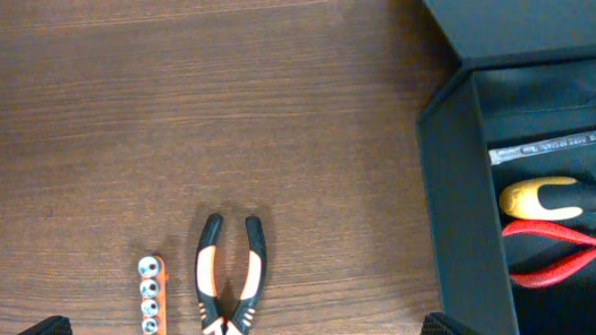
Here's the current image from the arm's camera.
Give me the side offset to the lid near [501, 32], measured from the fingertips. Answer: 16.0 cm to the right.
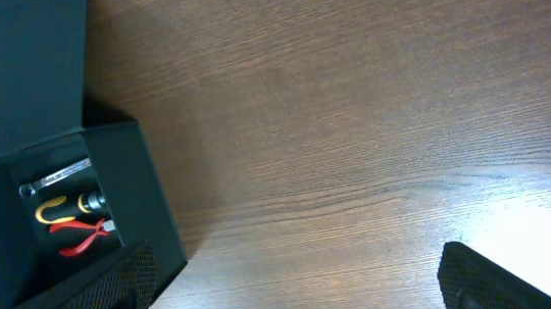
Give me the side offset to the screwdriver near [58, 210], measured from the fingertips. Answer: 27.9 cm to the left.
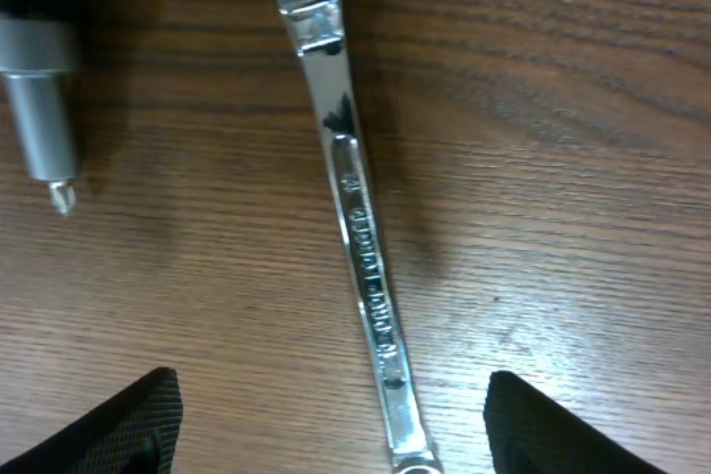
Give me the side offset to the screwdriver near [17, 32], measured from the fingertips. Answer: 6.5 cm to the left.
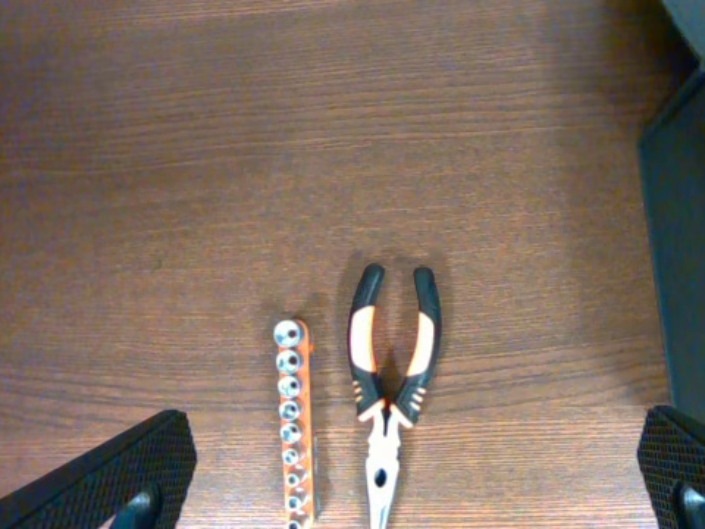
Give me the side offset to the orange-handled pliers near [391, 413], measured from the fingertips. Answer: 1.5 cm to the left.
